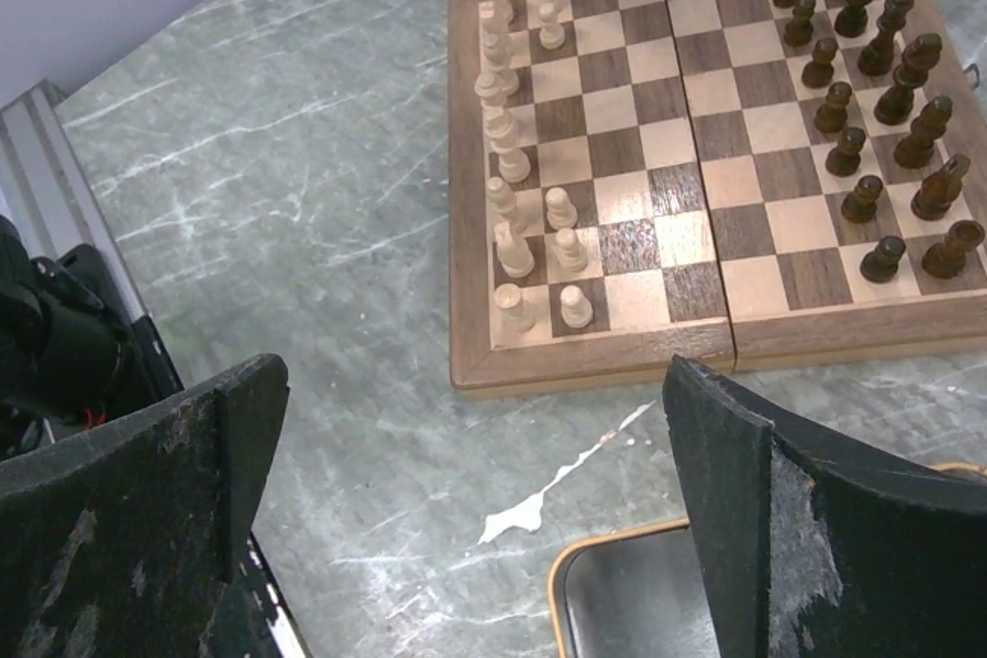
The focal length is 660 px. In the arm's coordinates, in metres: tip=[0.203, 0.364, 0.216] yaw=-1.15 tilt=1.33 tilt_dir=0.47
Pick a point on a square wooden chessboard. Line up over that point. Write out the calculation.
Square wooden chessboard: pixel (663, 111)
Going straight down, the gripper lands at: (579, 502)
Offset right in the image: about 0.064 m
Offset up in the image: about 0.211 m
Image right, in the arm's axes = (cos(yaw), sin(yaw)) = (cos(-1.15), sin(-1.15)) = (0.408, -0.913)
Image up, in the arm's axes = (-sin(yaw), cos(yaw)) = (0.913, 0.408)
Move = offset right * image right + offset up * image up = 0.064 * (0.408, -0.913) + 0.211 * (0.913, 0.408) = (0.219, 0.028) m
Target = tip + move = (0.203, 0.364) + (0.219, 0.028) = (0.422, 0.392) m
Distance to move = sqrt(0.219^2 + 0.028^2) = 0.221 m
Lined up before the move (within 0.02 m)? 0.221 >= 0.02, so no
